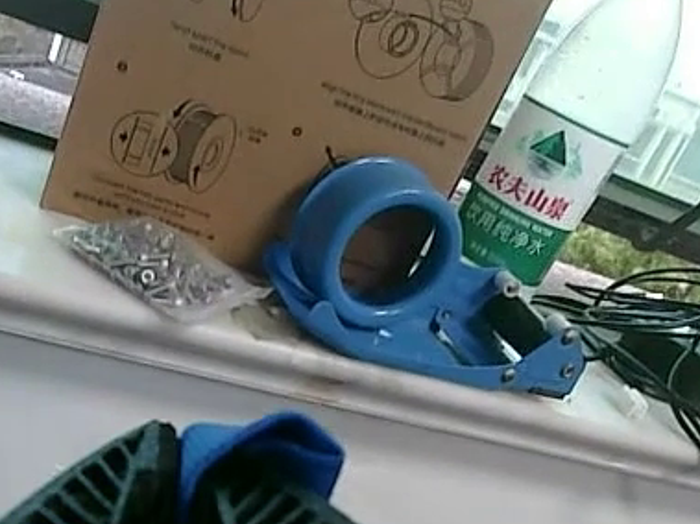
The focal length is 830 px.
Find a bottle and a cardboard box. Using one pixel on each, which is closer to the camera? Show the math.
Bottle: at (591, 95), depth ≈ 41.5 cm
Cardboard box: at (300, 15), depth ≈ 35.9 cm
Comparison: 35.9 < 41.5
Closer to the camera: cardboard box
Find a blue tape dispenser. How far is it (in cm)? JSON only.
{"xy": [457, 323], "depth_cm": 42.7}
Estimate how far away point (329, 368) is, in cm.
38.6
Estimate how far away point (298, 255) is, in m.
0.385
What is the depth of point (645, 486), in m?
0.483
